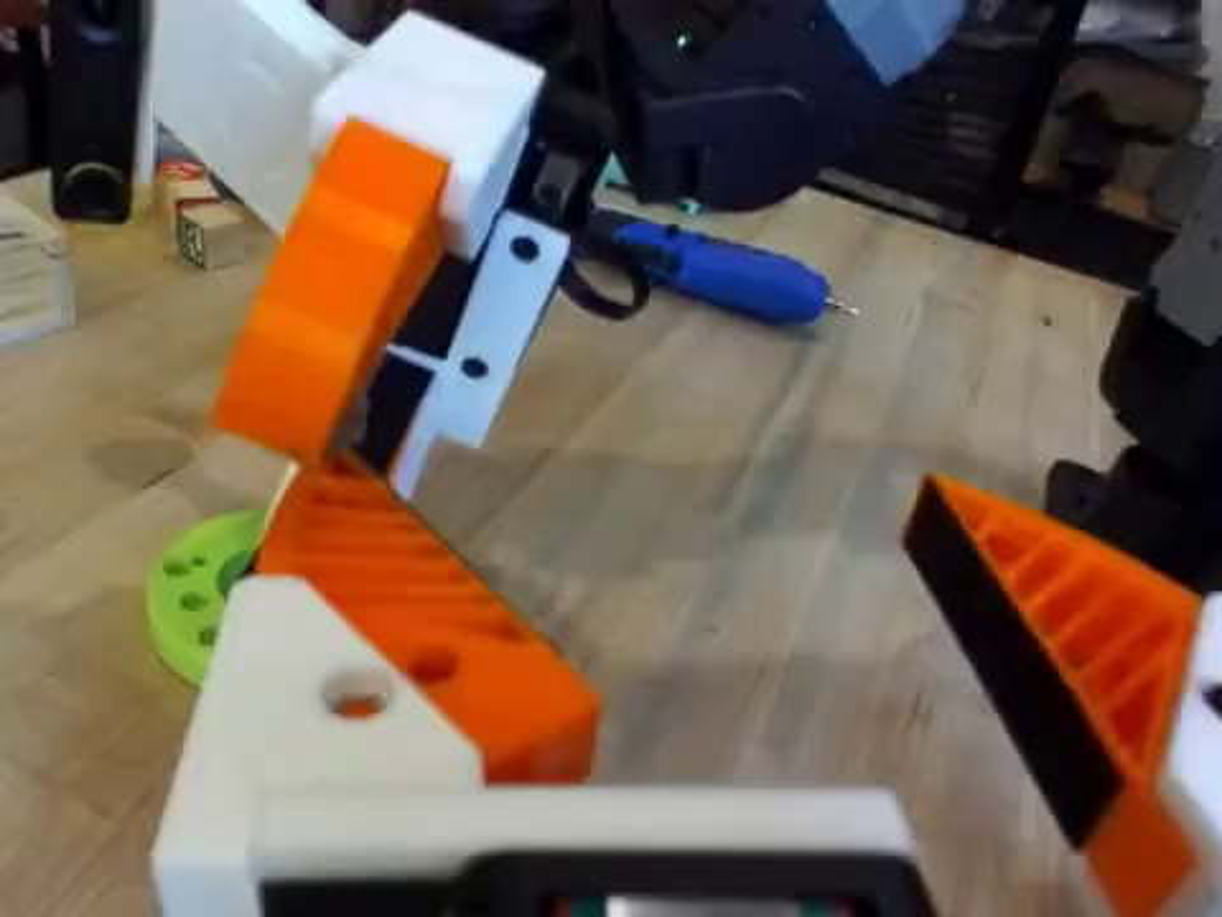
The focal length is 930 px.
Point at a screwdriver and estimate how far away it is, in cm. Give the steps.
Pixel: (752, 281)
Endpoints: (712, 303), (730, 242)
Size in the image = √((730 − 712)² + (303 − 242)²) = 64 px
Actual size ≈ 4.3 cm
Distance = focal length × actual size / size in the image = 930 × 4.3 / 64 = 62.5 cm
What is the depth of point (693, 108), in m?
0.279
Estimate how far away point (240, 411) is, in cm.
14.6
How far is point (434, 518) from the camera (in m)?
0.436
